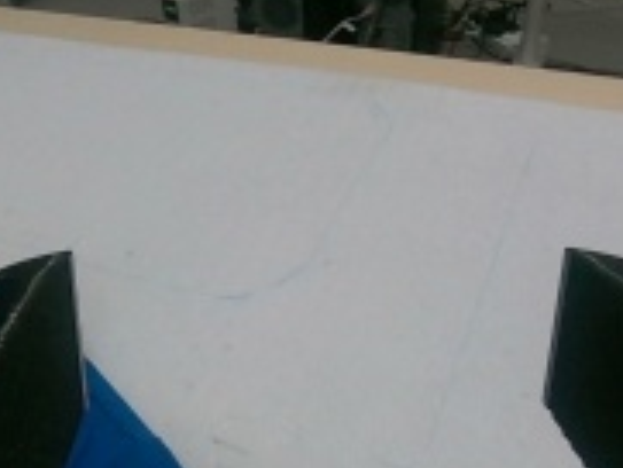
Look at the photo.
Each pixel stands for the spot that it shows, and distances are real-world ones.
Kindly provide the distance between pixel (280,142) and pixel (70,84). Answer: About 6.2 in
Kindly provide the distance between pixel (607,431) and pixel (63,342). Answer: About 2.8 in
Kindly provide the distance between pixel (266,166) and pixel (104,294). Answer: About 4.4 in
